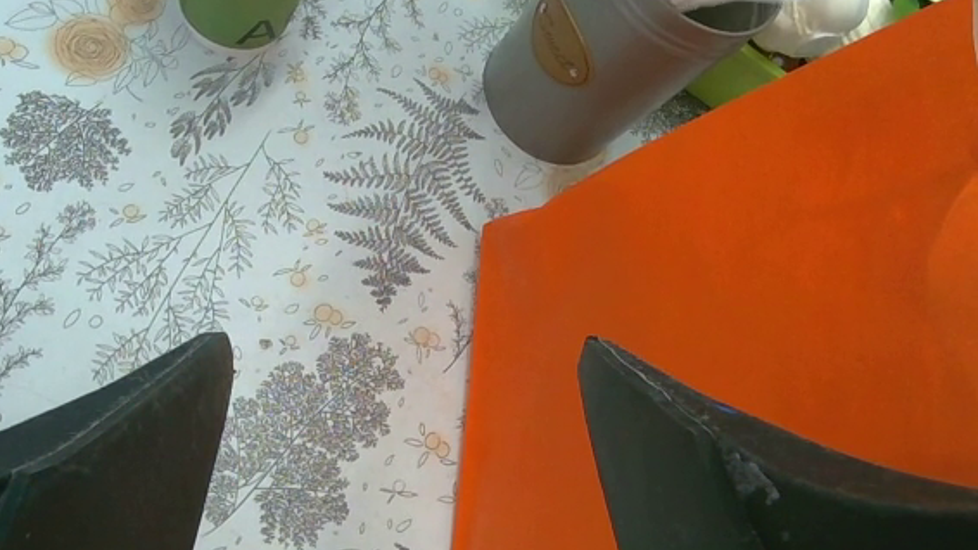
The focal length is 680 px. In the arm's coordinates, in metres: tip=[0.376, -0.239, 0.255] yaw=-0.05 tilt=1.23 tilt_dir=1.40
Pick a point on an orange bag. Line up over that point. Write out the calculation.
Orange bag: pixel (780, 255)
Where the gripper would land: (263, 438)
Offset right in the picture ≈ 0.133 m
Offset up in the picture ≈ 0.046 m
Picture right, in the arm's axes = (cos(yaw), sin(yaw)) = (cos(-0.05), sin(-0.05)) = (0.999, -0.050)
Picture up, in the arm's axes = (-sin(yaw), cos(yaw)) = (0.050, 0.999)
Move = offset right * picture right + offset up * picture up = 0.133 * (0.999, -0.050) + 0.046 * (0.050, 0.999) = (0.135, 0.039) m
New position = tip + move = (0.376, -0.239) + (0.135, 0.039) = (0.511, -0.200) m
Length of the move = sqrt(0.135^2 + 0.039^2) = 0.141 m
Lined up before moving (within 0.02 m)? 0.141 >= 0.02, so no
